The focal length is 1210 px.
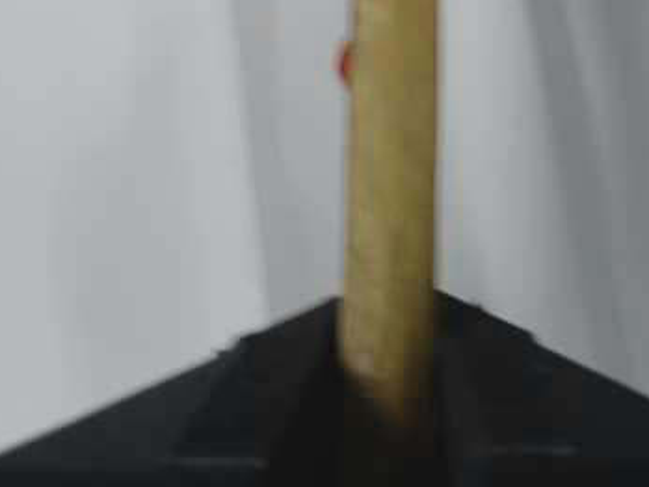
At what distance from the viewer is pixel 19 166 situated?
0.222 metres

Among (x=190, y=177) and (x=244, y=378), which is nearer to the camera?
(x=244, y=378)

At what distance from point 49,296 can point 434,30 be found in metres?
0.108

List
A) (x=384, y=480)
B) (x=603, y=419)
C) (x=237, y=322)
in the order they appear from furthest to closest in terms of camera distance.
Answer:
(x=237, y=322)
(x=384, y=480)
(x=603, y=419)

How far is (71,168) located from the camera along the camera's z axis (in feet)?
0.729

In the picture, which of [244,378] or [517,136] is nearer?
[244,378]

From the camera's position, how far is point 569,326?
0.706 ft

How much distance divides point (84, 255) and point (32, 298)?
0.038ft

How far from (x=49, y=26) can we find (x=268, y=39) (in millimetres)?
46

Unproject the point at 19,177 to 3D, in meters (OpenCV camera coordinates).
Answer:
(-0.055, -0.012, 0.221)

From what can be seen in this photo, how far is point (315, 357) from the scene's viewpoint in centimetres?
10.9

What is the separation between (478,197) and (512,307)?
0.020 meters

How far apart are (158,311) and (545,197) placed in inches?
2.81

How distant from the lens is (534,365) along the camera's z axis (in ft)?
0.349

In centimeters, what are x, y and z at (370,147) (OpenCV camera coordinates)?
(0.5, -1.0, 12.8)

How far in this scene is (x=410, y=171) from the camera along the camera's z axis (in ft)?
0.417

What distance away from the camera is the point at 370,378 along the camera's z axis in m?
0.123

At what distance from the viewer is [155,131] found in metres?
0.224

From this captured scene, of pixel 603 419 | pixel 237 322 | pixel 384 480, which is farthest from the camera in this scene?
pixel 237 322

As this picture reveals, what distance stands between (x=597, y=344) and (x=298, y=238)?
0.193 ft

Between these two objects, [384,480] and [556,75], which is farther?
[556,75]

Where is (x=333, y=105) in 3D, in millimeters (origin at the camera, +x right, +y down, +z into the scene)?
(2, -24, 207)

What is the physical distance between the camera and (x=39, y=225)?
21.9 cm
